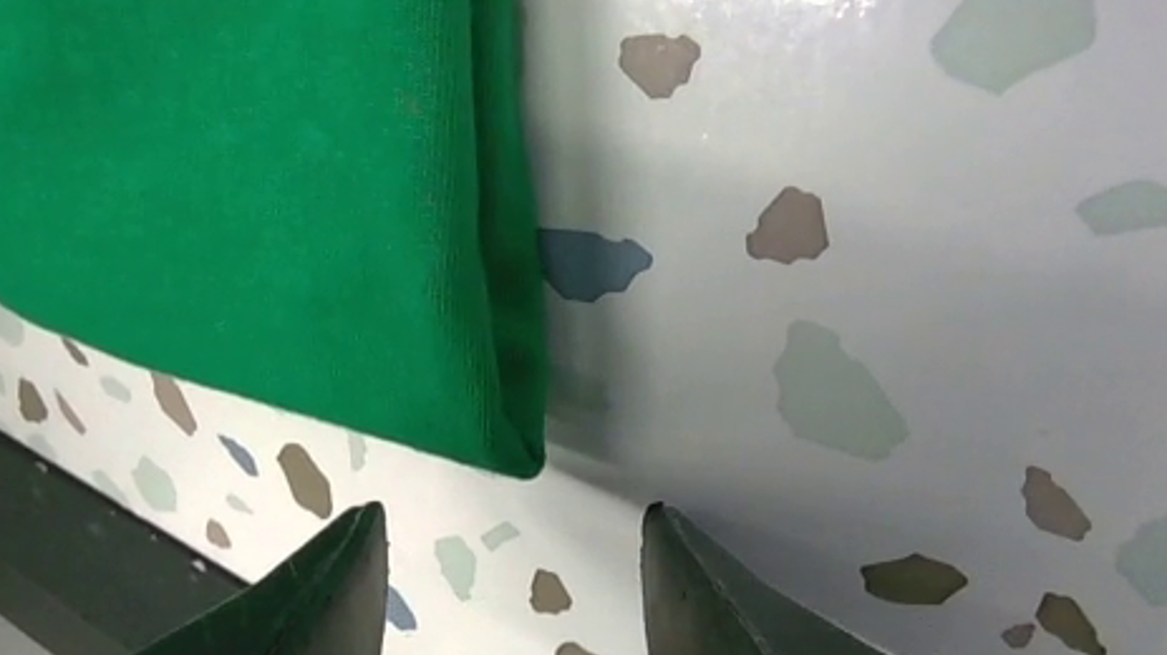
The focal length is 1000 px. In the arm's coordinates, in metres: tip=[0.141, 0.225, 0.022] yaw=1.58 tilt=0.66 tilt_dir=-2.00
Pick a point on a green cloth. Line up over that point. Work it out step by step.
Green cloth: at (144, 56)
Where the gripper would land: (566, 473)
Error right in the picture ~ -0.052 m
Error up in the picture ~ 0.063 m
Picture right, in the arm's axes = (cos(yaw), sin(yaw)) = (cos(1.58), sin(1.58)) = (-0.009, 1.000)
Picture up, in the arm's axes = (-sin(yaw), cos(yaw)) = (-1.000, -0.009)
Move = error right * picture right + error up * picture up = -0.052 * (-0.009, 1.000) + 0.063 * (-1.000, -0.009) = (-0.063, -0.053) m
Target = tip + move = (0.141, 0.225) + (-0.063, -0.053) = (0.078, 0.172) m
Distance to move = sqrt((-0.063)**2 + (-0.053)**2) = 0.082 m
Lined up already (within 0.02 m)? 0.082 >= 0.02, so no
